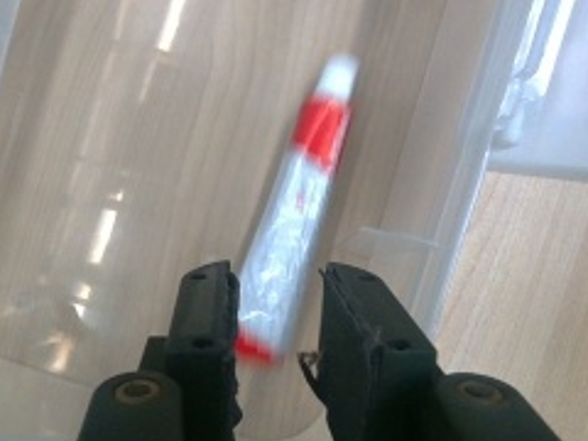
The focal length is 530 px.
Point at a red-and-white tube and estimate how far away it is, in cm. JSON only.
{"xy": [275, 265], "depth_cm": 22.6}
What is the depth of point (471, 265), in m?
0.23
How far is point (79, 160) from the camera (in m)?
0.25
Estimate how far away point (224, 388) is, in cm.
8.3
